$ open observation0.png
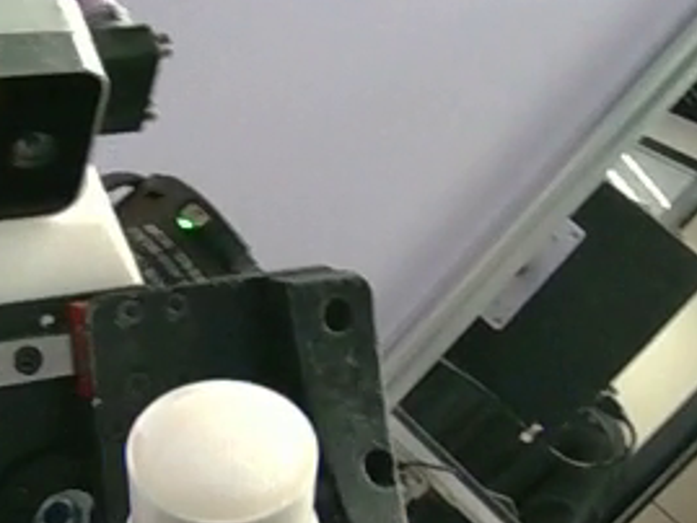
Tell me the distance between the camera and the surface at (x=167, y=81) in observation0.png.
Maybe 769 millimetres.
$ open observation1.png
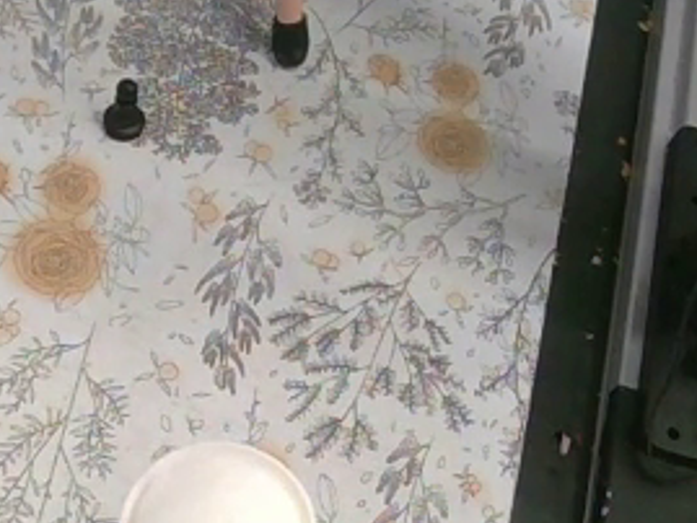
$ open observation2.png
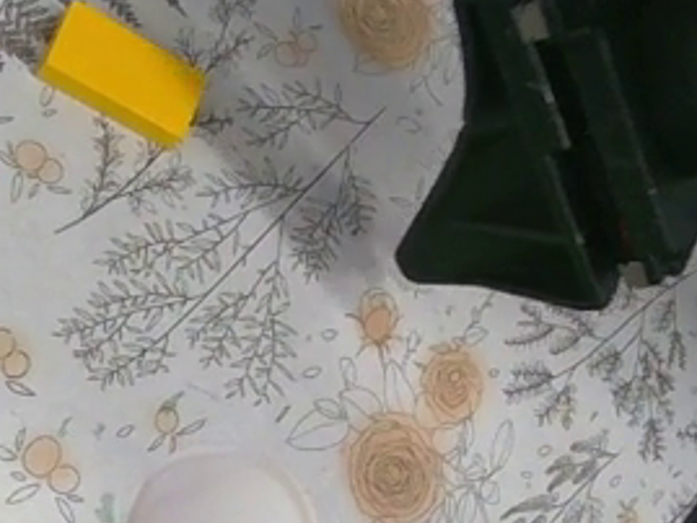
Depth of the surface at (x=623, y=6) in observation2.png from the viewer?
Depth: 285 millimetres.
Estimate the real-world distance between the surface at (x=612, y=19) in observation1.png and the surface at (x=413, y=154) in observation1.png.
About 188 millimetres apart.
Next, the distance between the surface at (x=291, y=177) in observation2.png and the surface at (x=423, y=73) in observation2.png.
76 millimetres or so.
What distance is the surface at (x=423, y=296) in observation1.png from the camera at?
Looks like 557 millimetres.
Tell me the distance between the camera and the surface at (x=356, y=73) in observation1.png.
Roughly 621 millimetres.
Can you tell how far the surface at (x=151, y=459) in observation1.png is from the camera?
About 478 millimetres.
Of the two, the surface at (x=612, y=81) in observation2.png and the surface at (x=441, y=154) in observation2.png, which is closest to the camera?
The surface at (x=612, y=81) in observation2.png is the nearer one.
